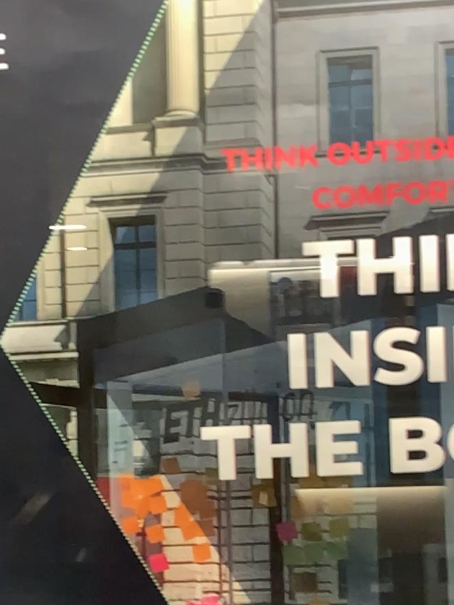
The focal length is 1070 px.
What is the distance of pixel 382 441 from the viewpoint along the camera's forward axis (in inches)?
38.7

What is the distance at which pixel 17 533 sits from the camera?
987 mm

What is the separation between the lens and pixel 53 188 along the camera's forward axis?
980 millimetres

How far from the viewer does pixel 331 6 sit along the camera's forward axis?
977 millimetres

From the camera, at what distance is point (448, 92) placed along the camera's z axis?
985mm

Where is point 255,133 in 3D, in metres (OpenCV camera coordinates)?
(0.03, -0.15, 0.98)

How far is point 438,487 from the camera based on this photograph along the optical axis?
98cm

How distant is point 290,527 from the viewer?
0.98 meters

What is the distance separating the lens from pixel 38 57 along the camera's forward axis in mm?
979

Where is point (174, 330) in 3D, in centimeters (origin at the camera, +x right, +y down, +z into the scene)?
(-5, 3, 98)

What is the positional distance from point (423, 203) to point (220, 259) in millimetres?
189

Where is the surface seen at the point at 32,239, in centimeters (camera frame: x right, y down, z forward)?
(-18, -6, 98)

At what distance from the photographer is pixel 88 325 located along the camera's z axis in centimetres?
98
